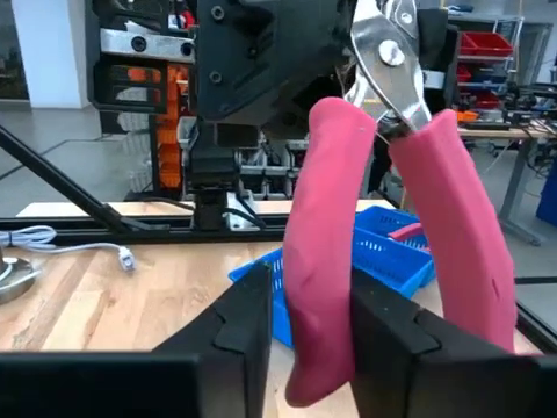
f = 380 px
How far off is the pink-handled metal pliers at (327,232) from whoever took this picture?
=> Depth: 0.087 meters.
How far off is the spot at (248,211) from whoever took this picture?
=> Depth: 0.651 meters.
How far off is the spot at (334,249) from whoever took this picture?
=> Depth: 0.087 meters.
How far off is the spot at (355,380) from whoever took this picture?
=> Depth: 0.085 meters.
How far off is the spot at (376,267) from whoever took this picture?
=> Depth: 0.533 meters.
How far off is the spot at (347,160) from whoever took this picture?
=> Depth: 0.091 meters.
